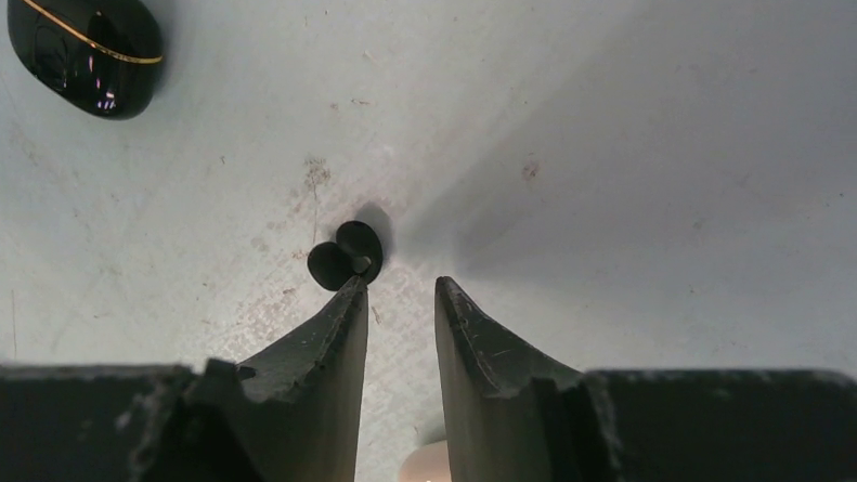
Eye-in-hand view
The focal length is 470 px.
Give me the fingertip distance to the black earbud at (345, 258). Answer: approx 24 mm
